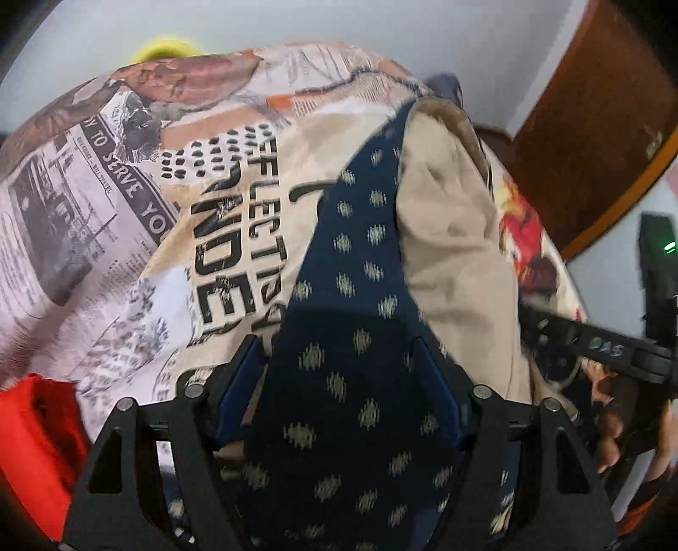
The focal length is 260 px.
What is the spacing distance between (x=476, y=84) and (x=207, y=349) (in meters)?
1.699

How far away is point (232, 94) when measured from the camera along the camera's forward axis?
221 mm

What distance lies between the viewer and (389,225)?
14.2cm

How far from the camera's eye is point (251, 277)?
0.510 feet

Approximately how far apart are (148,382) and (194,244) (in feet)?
0.332

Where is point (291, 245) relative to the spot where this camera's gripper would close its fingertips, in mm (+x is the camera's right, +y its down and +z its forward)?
(-29, -53, 28)

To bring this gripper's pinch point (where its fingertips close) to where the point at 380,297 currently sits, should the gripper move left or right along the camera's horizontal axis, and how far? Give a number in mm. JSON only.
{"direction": "right", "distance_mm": 20}

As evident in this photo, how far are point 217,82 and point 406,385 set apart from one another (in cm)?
34.1

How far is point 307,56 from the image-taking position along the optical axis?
0.252m

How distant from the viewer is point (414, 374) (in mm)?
105

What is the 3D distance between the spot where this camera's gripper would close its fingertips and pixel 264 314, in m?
0.043

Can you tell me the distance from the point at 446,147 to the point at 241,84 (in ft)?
0.776

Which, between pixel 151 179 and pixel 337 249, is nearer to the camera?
pixel 337 249

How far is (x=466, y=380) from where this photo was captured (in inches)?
2.99

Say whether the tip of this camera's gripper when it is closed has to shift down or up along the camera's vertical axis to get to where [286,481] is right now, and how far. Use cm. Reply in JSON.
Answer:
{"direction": "down", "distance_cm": 4.6}

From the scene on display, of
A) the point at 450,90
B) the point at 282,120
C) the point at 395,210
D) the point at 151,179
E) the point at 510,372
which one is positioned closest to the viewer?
the point at 510,372

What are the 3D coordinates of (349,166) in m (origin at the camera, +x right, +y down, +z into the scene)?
(0.007, -0.072, 0.164)

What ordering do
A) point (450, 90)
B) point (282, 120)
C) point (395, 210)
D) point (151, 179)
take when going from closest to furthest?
1. point (395, 210)
2. point (151, 179)
3. point (282, 120)
4. point (450, 90)

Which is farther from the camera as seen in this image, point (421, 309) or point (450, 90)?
point (450, 90)

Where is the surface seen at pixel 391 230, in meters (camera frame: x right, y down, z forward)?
(0.029, -0.024, 0.141)

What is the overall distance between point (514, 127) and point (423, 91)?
1783 mm

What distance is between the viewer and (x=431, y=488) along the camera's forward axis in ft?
0.257

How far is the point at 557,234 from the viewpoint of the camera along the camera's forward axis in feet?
3.774

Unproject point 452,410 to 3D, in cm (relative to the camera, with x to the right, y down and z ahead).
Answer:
(3.5, 4.2, 6.6)

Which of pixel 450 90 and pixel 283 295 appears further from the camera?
pixel 450 90

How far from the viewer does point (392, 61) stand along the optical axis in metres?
0.327

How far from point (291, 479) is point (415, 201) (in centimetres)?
14.9
